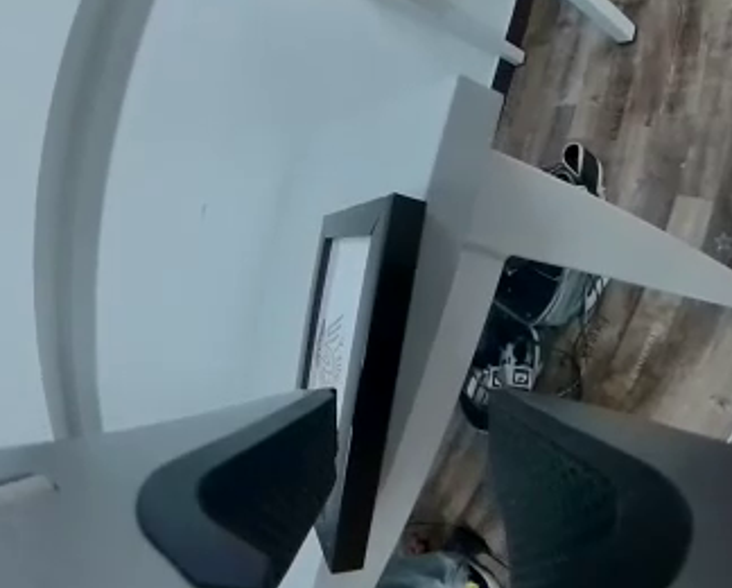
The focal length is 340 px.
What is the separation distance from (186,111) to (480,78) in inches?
41.48

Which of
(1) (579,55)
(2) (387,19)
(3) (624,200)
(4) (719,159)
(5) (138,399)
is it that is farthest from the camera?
(5) (138,399)

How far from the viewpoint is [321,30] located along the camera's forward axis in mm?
895

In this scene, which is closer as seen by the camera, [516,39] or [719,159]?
[719,159]

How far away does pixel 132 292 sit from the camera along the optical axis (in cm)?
113.3

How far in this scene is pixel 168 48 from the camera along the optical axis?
0.821 meters

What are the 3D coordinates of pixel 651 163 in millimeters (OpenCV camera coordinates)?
(683, -288, 601)

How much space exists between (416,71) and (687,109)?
2.838ft

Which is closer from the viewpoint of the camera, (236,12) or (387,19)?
(236,12)

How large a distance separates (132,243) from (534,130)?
4.663 feet

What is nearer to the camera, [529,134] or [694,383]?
[694,383]

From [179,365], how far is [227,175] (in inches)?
29.89

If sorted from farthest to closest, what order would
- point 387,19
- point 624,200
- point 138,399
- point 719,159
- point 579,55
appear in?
1. point 138,399
2. point 387,19
3. point 579,55
4. point 624,200
5. point 719,159

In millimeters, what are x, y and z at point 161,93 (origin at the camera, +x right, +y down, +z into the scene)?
(-662, -588, 881)

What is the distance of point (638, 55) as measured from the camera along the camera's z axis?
588 millimetres

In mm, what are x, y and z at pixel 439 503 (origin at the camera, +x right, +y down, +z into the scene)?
(277, 874, 1319)

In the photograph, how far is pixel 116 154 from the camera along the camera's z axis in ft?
3.044

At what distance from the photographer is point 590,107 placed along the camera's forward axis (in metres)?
0.749

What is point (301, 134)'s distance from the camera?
103.6cm

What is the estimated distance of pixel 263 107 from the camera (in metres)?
0.972

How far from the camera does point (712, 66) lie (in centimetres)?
41.9

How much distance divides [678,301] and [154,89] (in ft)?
5.014

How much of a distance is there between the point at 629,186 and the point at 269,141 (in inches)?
42.08
